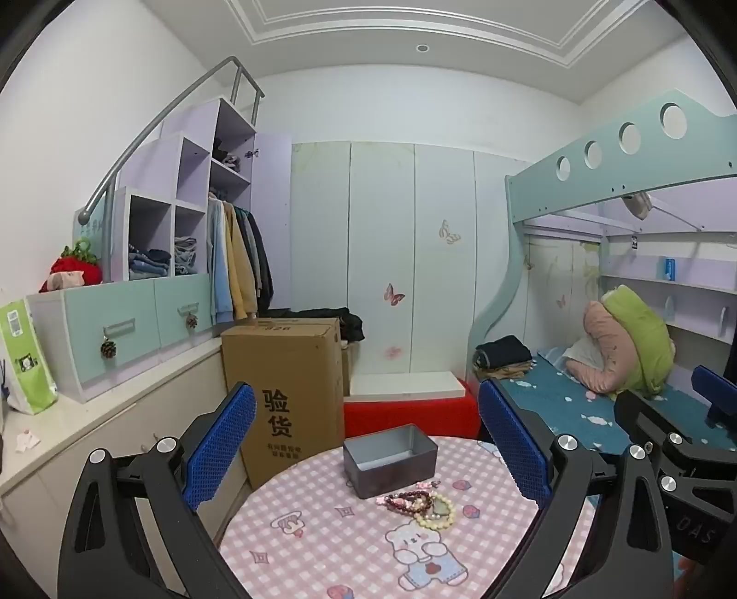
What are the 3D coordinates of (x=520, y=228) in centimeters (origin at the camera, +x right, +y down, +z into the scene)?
(102.4, -51.5, 161.4)

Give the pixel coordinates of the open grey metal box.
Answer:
(390, 460)

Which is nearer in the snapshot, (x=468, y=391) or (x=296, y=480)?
(x=296, y=480)

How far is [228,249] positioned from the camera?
1169 mm

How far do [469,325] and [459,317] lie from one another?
0.089 metres

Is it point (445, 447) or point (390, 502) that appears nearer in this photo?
point (390, 502)

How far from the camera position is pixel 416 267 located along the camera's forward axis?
5.571 feet

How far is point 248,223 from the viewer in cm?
142.1

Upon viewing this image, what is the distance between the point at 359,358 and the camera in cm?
177.4

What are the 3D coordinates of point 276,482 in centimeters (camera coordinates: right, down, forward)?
(-15.6, 31.3, 42.0)

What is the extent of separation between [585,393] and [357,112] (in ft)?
7.179

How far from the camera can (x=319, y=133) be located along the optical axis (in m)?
1.593

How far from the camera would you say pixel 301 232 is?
1.673 meters

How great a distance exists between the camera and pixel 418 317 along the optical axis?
173.9 cm

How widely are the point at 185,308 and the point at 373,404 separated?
103.3cm

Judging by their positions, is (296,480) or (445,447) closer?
(296,480)

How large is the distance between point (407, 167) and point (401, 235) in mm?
440

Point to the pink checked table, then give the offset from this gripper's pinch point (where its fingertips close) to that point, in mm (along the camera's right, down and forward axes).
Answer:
(323, 530), offset (-59, 291, 187)

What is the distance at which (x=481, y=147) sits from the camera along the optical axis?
159.4 centimetres
